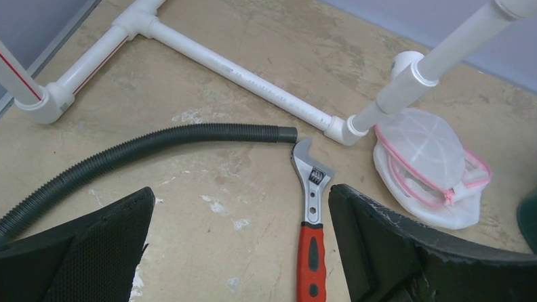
What's the depth to the red-handled wrench at <315, 173>? Use centimeters. Just the number.
=> 40
What's the depth to the black corrugated hose at <148, 144>? Use centimeters. Just the number.
=> 35
What's the depth to the pink-trimmed laundry bag at <435, 176>? Use centimeters. Just the number.
=> 40
Checking alignment with the pink-trimmed laundry bag at <435, 176>: does the arm go left or right?
=> right
By how much, and which way, is the red-handled wrench at <315, 173> off to the side of the gripper? Use centimeters. Just the number. Positive means right.
=> 8
